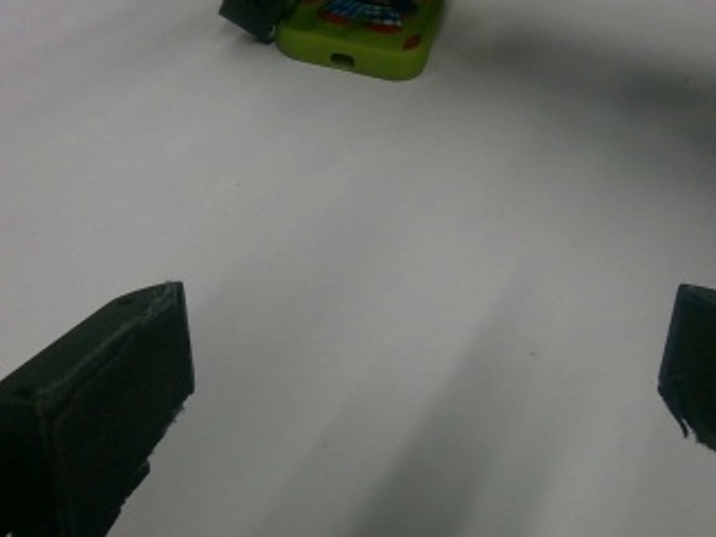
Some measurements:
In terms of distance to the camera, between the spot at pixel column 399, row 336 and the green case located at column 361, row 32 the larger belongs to the green case located at column 361, row 32.
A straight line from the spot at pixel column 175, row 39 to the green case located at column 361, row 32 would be 9.1 cm long.
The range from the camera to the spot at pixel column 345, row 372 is 15.4 cm.
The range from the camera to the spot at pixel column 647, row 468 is 14.1 cm.
